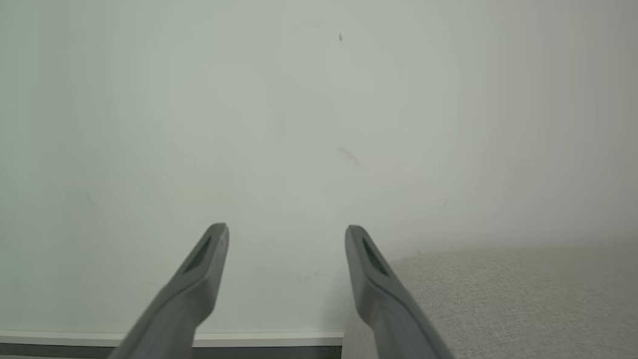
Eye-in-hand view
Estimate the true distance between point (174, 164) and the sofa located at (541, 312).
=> ~48.4 centimeters
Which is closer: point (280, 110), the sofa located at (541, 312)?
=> the sofa located at (541, 312)
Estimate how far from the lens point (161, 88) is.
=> ~41.6 centimeters
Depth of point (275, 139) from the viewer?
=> ~45.3 centimeters
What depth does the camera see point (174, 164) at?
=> ~44.9 centimeters
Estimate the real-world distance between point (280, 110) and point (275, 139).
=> ~4.3 centimeters
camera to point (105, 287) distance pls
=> ~50.7 centimeters
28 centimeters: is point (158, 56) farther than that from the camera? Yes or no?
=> yes
